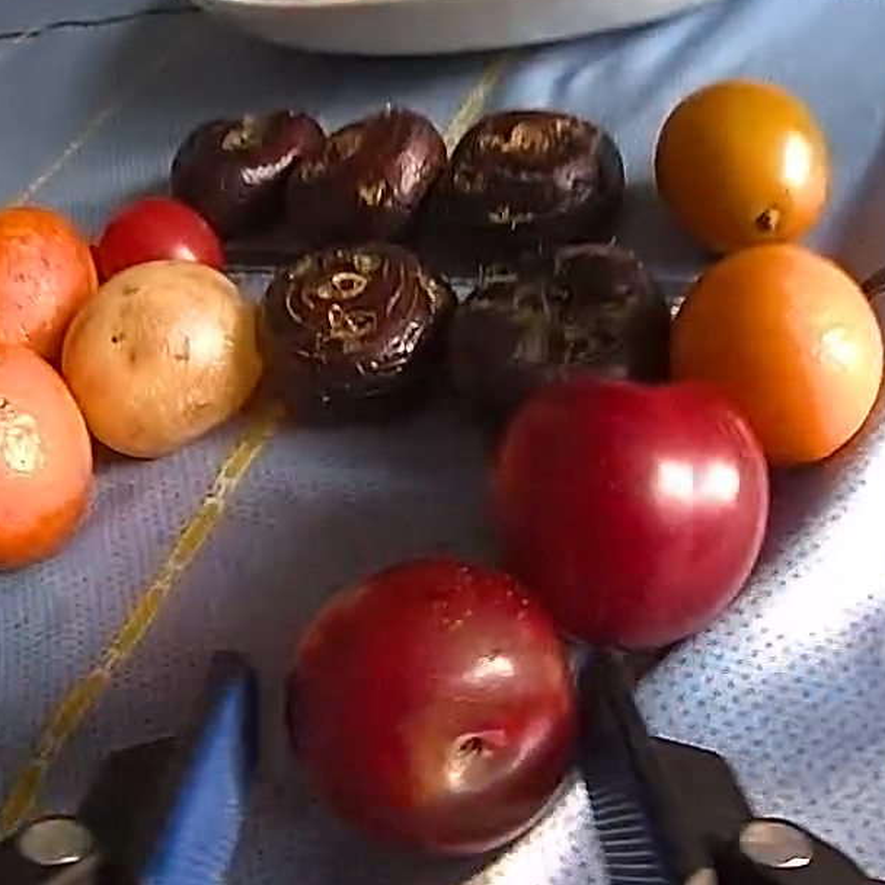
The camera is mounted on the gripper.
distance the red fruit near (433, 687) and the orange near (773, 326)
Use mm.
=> 75
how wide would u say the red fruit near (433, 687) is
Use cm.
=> 3.6
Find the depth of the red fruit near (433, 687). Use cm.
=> 10.2
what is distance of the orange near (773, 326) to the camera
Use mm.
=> 128
